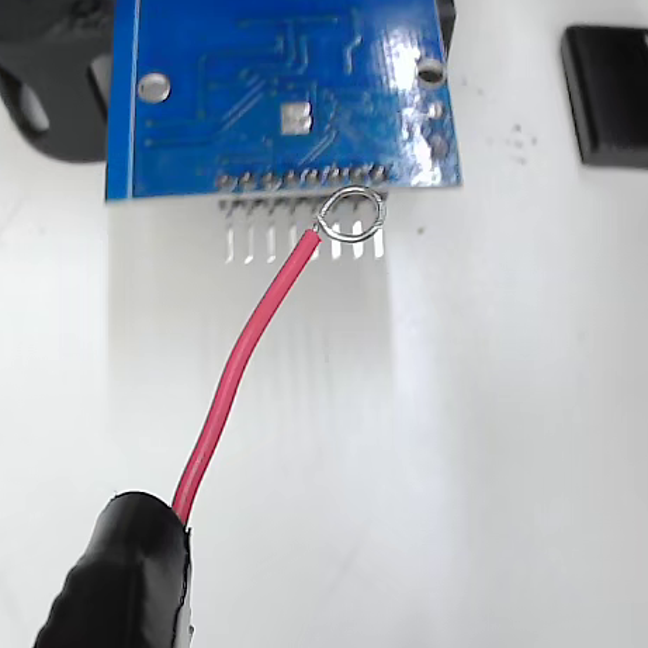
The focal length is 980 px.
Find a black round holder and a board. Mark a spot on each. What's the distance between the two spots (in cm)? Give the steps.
Black round holder: pixel (40, 58), depth ≈ 26.3 cm
Board: pixel (270, 73), depth ≈ 24.2 cm
Difference in the image plane ≈ 6.6 cm
Depth difference = 26.3 − 24.2 = 2.1 cm
Total distance = √(difference in the image plane² + depth difference²) = √(6.6² + 2.1²) = 6.9 cm
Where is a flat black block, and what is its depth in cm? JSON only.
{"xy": [621, 94], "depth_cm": 31.0}
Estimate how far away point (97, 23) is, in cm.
25.6
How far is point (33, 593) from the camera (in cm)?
28.1
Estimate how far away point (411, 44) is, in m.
0.244
